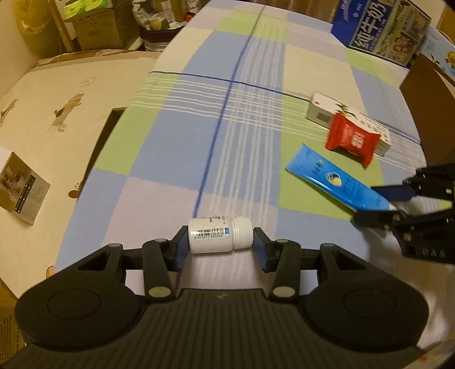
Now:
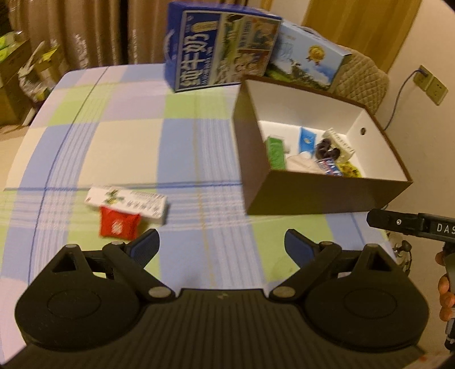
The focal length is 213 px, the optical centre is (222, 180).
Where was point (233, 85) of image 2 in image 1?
[389, 62]
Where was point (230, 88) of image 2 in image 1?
[388, 63]
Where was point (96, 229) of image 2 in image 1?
[320, 140]
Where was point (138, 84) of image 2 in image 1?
[309, 28]
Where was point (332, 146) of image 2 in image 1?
out of view
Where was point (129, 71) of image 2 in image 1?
[292, 15]
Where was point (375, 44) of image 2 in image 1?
out of view
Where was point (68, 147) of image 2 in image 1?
[256, 52]
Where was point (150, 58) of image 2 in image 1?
hidden
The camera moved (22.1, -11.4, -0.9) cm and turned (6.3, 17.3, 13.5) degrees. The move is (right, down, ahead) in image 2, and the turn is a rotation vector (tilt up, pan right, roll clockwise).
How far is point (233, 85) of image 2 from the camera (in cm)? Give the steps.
Match in image 1: (389, 62)
Lens distortion: too large to triangulate
Estimated depth ≈ 56.3 cm
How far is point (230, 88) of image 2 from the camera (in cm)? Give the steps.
Match in image 1: (388, 63)
Lens distortion: too large to triangulate
Estimated depth ≈ 55.3 cm
